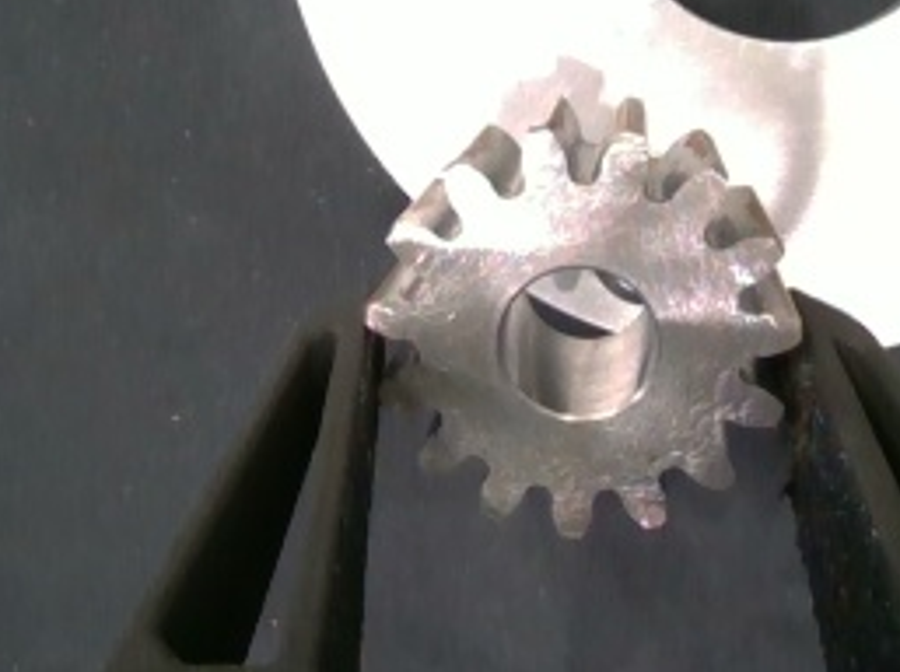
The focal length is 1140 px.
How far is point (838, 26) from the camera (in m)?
0.156
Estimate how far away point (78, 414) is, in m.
0.172
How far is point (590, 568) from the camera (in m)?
0.178
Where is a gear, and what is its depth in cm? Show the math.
Location: (586, 348)
Opposite edges: (522, 139), (658, 525)
Span in pixels = √((658 - 522)² + (525 - 139)²) = 409 px
Real span ≈ 4.3 cm
Depth = focal length · real span / span in pixels = 1140 · 4.3 / 409 = 12.0 cm
